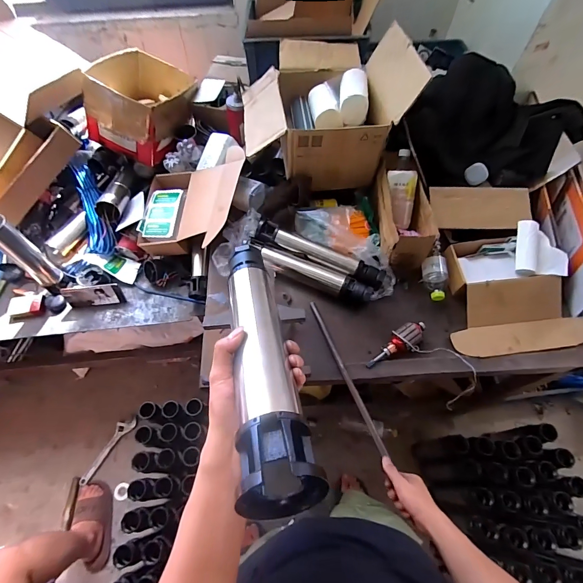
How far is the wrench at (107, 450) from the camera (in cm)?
135.6
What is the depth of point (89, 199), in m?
1.030
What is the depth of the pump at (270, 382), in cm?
39.2
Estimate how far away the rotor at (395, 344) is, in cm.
80.9
